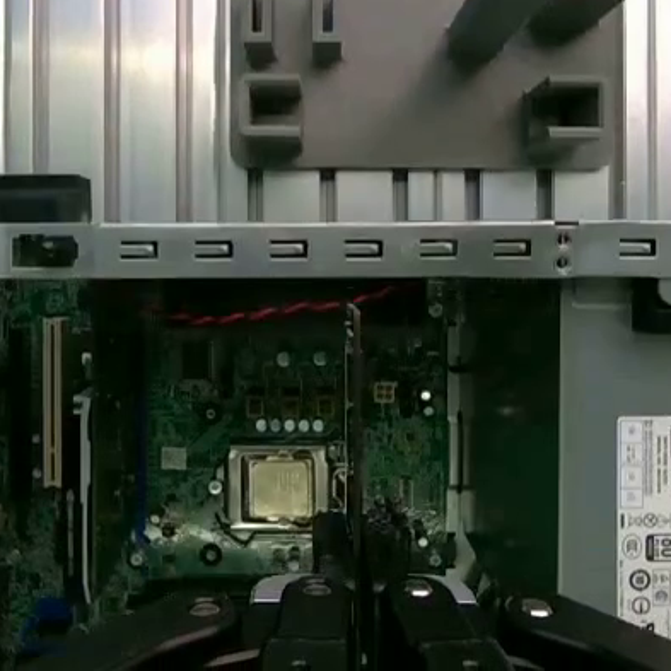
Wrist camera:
Q1. Tell me if the processor socket would slide into a 100 mm opening without touching the sides.
A1. yes

Q2. Where along the depth axis is the processor socket, counting from the camera?
A2. approx. 350 mm

